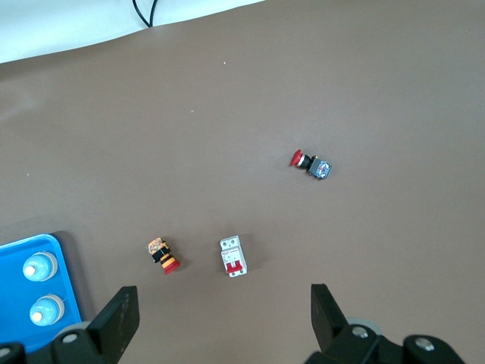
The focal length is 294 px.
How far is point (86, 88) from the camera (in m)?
0.660
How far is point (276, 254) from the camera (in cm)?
64.2
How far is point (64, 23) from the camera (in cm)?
65.8
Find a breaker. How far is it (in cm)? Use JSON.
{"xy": [233, 257], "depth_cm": 58.2}
